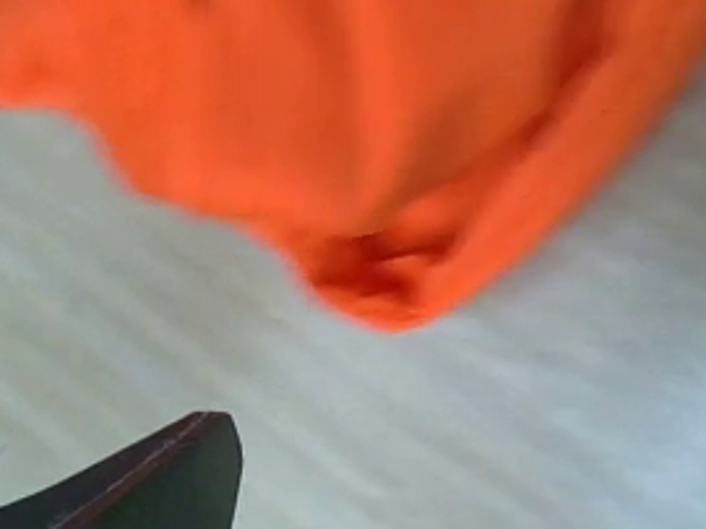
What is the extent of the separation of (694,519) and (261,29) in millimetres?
159

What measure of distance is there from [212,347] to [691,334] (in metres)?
0.152

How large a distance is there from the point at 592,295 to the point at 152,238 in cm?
14.6

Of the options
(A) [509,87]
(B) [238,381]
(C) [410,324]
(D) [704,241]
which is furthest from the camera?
(B) [238,381]

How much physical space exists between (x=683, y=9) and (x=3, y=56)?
0.173 metres

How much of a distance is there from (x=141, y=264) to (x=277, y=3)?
0.131 m

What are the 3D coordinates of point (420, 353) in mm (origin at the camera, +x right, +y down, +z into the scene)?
(19, 25, 286)

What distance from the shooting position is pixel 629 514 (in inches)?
10.18

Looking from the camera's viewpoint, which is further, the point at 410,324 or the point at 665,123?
the point at 410,324

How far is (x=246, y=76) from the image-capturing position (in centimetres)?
24.0

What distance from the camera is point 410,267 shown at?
25.2 cm

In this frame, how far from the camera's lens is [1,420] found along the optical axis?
38.7 centimetres

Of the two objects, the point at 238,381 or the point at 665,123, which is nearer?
the point at 665,123

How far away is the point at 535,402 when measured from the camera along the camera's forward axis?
0.269 meters

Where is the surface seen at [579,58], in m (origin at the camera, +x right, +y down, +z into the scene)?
(0.048, -0.044, 0.215)

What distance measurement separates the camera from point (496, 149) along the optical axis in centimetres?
22.7

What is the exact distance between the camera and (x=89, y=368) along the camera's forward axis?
35.8cm

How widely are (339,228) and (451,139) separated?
3.7cm

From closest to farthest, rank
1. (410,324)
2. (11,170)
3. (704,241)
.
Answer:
1. (704,241)
2. (410,324)
3. (11,170)

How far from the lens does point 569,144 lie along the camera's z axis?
0.216 meters

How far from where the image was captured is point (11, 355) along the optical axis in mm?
379

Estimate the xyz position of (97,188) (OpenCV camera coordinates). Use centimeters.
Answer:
(-8.0, -2.4, 34.3)
